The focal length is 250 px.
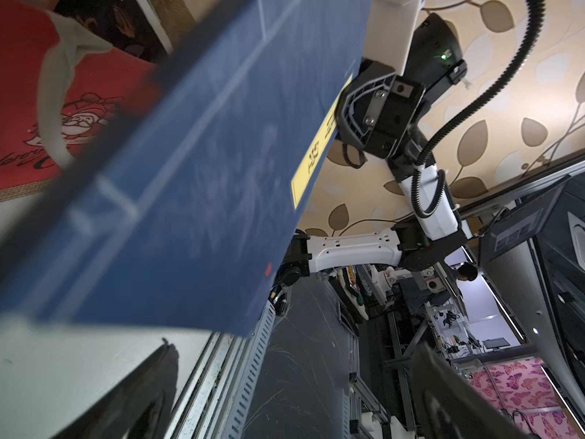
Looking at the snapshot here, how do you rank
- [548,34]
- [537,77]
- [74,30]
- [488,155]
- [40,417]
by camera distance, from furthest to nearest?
[488,155]
[537,77]
[548,34]
[40,417]
[74,30]

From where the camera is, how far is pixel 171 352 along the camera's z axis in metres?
0.09

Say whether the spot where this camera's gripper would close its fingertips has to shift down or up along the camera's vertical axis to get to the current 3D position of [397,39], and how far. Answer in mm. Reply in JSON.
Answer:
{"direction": "up", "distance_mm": 202}

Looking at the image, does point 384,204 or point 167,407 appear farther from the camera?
point 384,204

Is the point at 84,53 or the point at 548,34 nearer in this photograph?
the point at 84,53

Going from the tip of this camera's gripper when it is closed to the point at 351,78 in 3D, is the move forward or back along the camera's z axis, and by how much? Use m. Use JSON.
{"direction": "forward", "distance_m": 0.105}

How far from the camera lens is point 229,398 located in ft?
1.33

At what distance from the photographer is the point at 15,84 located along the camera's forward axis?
18.0 cm

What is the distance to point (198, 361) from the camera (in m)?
0.39

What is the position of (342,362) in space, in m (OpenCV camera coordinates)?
(0.157, 0.422, 0.772)

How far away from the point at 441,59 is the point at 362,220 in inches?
23.17

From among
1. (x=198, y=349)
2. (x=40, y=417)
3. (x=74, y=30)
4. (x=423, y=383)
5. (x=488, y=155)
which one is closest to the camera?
(x=423, y=383)

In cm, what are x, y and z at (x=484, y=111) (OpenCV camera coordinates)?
(48.8, -25.6, 61.5)

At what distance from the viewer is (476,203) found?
0.71m

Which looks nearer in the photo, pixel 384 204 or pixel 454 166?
pixel 454 166

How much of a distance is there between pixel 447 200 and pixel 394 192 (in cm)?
37.5

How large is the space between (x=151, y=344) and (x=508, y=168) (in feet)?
2.97

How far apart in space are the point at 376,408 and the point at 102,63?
999 mm

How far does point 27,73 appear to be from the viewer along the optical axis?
17.6cm

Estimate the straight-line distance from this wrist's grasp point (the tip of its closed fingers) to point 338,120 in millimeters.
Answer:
173

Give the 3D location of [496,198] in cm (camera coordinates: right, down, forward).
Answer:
(57.4, -5.6, 68.1)

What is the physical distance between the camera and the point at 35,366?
249mm

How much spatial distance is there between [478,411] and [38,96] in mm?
281

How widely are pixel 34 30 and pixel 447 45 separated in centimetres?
35.9

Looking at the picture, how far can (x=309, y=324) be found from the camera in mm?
700

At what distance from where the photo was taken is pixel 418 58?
0.28 m

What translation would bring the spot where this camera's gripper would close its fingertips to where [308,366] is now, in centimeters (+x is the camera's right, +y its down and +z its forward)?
(3.9, 29.9, 52.5)
